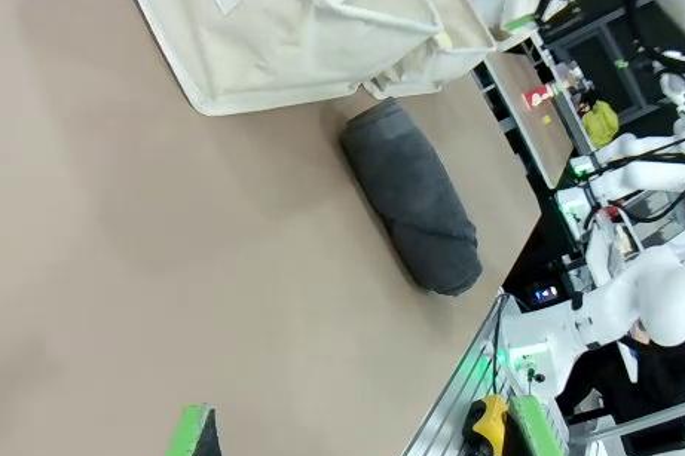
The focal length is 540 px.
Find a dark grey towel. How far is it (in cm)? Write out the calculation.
Position in the image: (395, 164)
Edges: (368, 112), (463, 290)
Size in the image = sqrt((463 - 368)^2 + (290 - 112)^2) = 202 px
True size ≈ 20.2 cm
Distance = focal length * true size / size in the image = 540 * 20.2 / 202 = 54.0 cm
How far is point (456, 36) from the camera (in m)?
0.83
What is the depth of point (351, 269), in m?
0.48
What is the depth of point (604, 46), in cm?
373.6
